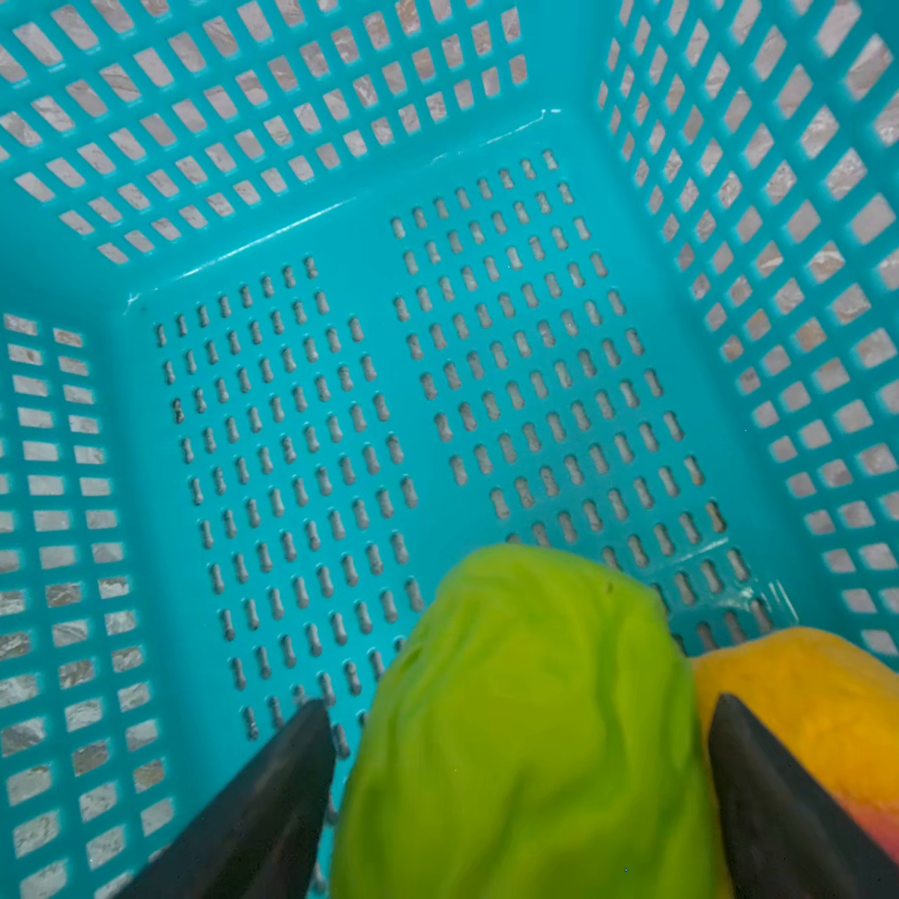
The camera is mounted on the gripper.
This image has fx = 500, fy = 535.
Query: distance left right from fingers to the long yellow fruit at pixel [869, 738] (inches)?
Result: Estimate: 2.5 inches right.
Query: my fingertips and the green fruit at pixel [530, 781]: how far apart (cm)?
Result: It measures 2.1 centimeters.
